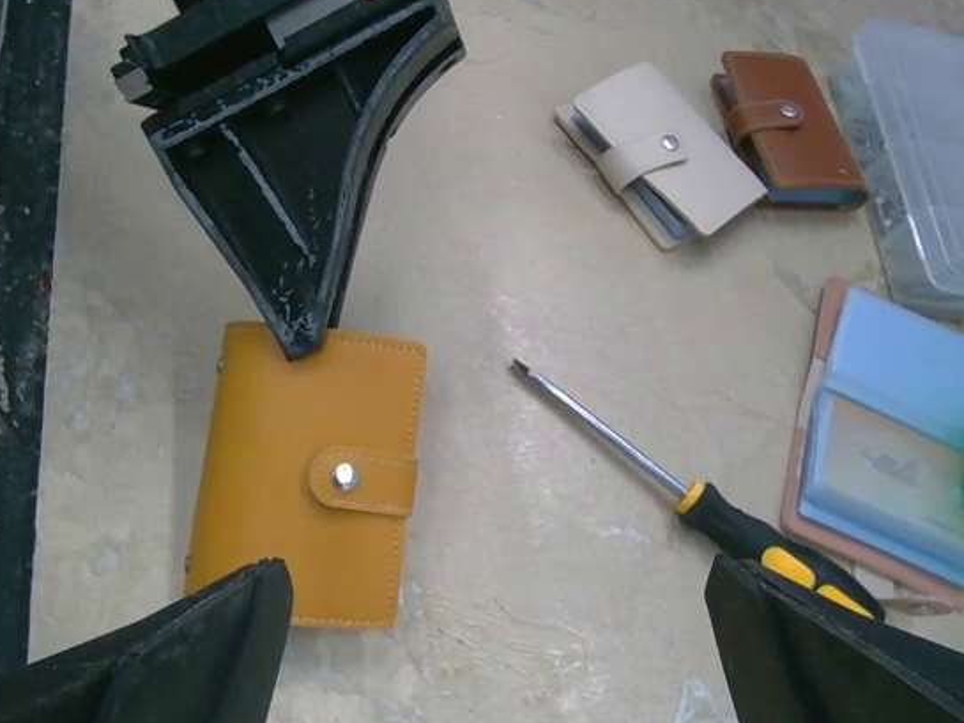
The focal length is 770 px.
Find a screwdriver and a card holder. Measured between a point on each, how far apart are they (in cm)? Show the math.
Screwdriver: pixel (738, 532), depth ≈ 33.6 cm
Card holder: pixel (671, 170), depth ≈ 41.1 cm
Gap in the image plane ≈ 18.3 cm
Depth gap = 41.1 − 33.6 = 7.5 cm
Distance = √(gap in the image plane² + depth gap²) = √(18.3² + 7.5²) = 19.8 cm
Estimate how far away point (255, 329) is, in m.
0.267
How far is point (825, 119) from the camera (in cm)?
46.7
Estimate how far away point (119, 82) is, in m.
0.216
